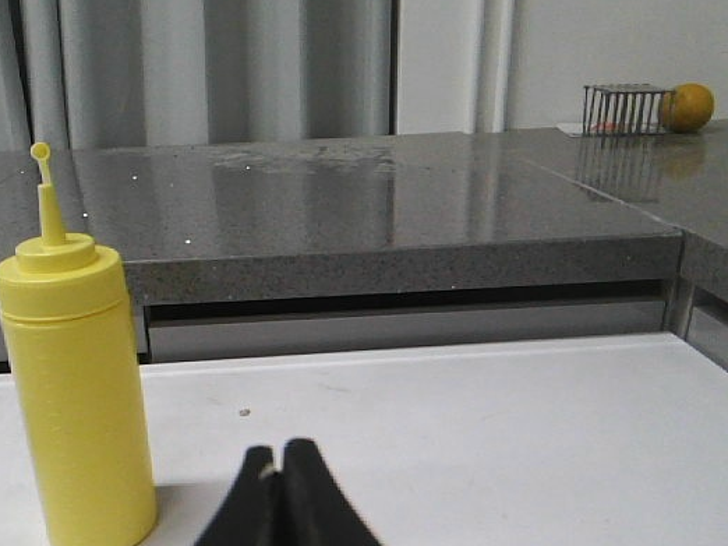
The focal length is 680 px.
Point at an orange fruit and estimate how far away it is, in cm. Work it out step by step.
Location: (688, 105)
Opposite edges: (660, 108), (714, 108)
Span in pixels = 714 - 660 = 54 px
Physical span: about 7.9 cm
Depth = focal length * physical span / span in pixels = 680 * 7.9 / 54 = 99.5 cm
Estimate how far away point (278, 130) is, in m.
1.203
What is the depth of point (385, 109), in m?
1.178
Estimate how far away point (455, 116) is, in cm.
116.5
